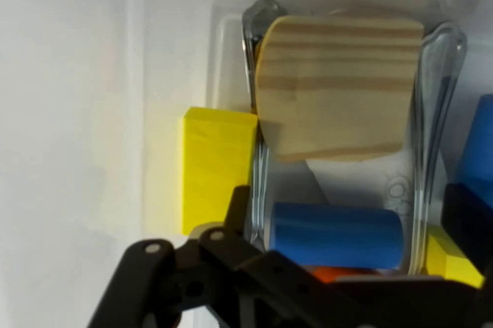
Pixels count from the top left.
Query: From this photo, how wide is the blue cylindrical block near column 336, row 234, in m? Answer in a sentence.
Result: To grasp the blue cylindrical block near column 336, row 234, the gripper must open about 0.029 meters.
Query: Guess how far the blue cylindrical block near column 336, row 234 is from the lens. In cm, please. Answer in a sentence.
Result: The z-distance from the camera to the blue cylindrical block near column 336, row 234 is 16.6 centimeters.
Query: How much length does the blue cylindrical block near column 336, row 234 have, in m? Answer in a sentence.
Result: Along its longest axis, the blue cylindrical block near column 336, row 234 measures 0.061 meters.
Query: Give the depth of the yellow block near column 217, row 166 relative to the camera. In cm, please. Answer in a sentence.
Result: Along the camera's viewing axis, the yellow block near column 217, row 166 is 15.5 centimeters out.
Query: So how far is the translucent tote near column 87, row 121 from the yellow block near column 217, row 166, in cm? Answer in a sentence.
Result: Taking depth into account, the translucent tote near column 87, row 121 and the yellow block near column 217, row 166 are 6.7 centimeters apart.
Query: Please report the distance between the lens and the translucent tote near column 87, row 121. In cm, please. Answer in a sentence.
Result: From the lens, the translucent tote near column 87, row 121 is about 16.8 centimeters away.
